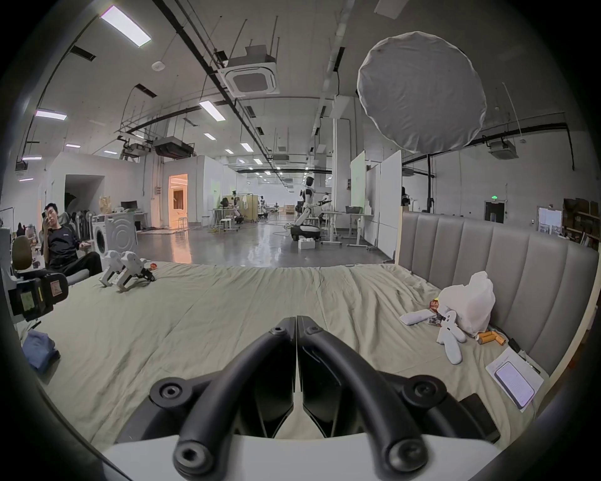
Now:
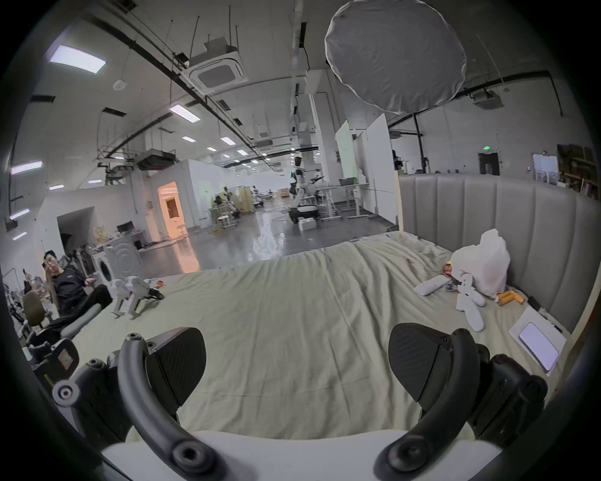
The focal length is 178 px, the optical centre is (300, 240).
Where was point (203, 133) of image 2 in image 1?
[224, 134]
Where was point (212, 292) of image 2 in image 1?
[204, 285]
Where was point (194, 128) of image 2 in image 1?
[217, 127]
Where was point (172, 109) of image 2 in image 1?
[201, 103]
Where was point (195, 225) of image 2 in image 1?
[196, 221]
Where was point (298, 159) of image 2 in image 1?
[310, 179]
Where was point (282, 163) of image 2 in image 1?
[293, 180]
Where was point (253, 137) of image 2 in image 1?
[271, 149]
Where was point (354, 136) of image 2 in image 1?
[368, 167]
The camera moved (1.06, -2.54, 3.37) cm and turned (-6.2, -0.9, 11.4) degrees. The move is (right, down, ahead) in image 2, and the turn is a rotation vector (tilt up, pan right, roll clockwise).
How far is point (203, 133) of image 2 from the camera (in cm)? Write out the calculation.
Match in image 1: (224, 134)
Lens distortion: too large to triangulate
Depth by eye ≈ 575.3 cm
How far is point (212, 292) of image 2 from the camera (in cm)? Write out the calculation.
Match in image 1: (204, 285)
Lens distortion: too large to triangulate
Depth by eye ≈ 72.5 cm
